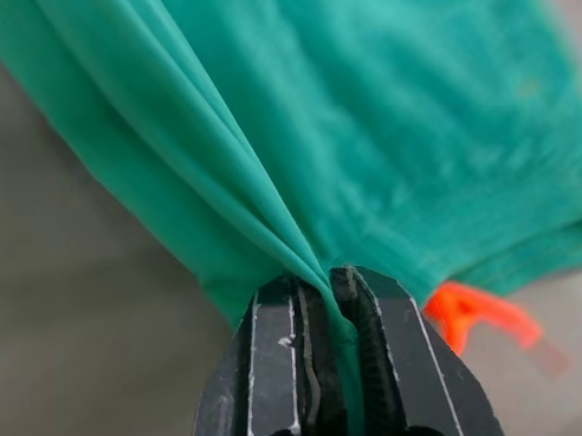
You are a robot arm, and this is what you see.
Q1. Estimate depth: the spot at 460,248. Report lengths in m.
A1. Around 0.144 m.

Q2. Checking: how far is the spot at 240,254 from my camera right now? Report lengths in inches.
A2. Around 3.7 in.

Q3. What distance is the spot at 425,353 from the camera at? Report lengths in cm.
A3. Around 6.5 cm.

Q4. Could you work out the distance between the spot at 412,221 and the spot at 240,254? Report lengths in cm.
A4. Around 6.2 cm.

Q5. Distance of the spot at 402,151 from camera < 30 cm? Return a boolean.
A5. True

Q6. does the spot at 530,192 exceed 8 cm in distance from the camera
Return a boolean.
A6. True

